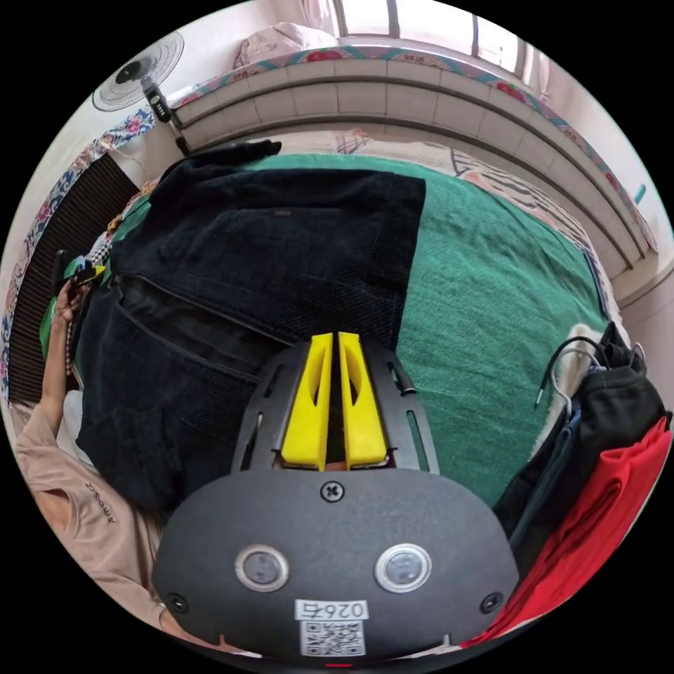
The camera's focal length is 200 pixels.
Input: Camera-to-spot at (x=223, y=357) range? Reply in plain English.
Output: The spot at (x=223, y=357) sits about 8.4 inches away.
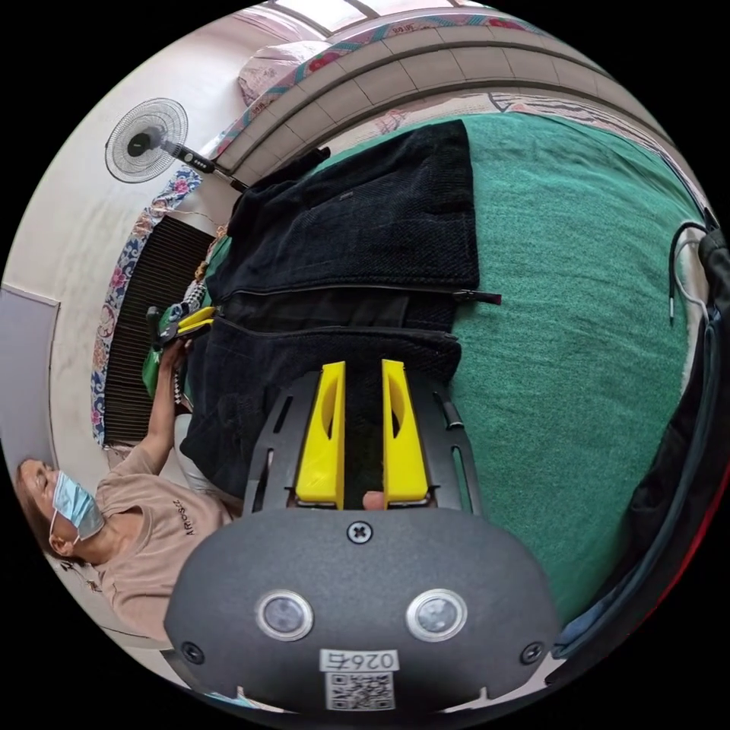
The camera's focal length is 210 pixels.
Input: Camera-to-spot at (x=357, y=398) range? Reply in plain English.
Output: The spot at (x=357, y=398) sits about 8.0 inches away.
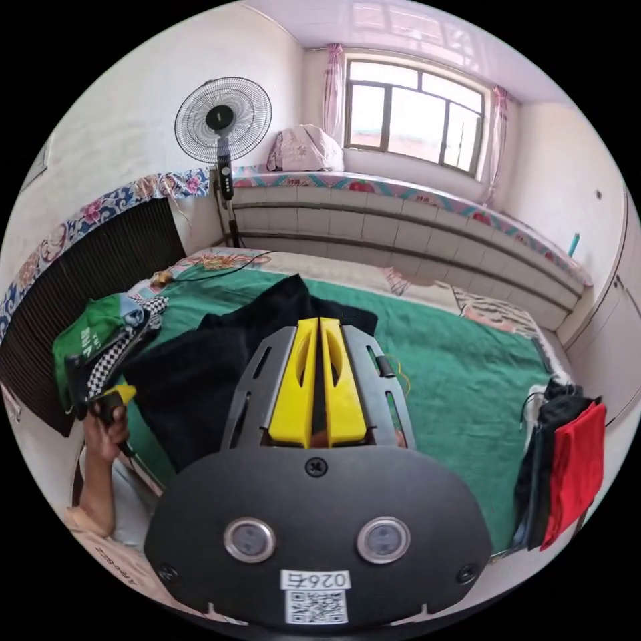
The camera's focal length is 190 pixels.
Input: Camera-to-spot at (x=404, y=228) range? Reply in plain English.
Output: The spot at (x=404, y=228) sits about 41.3 inches away.
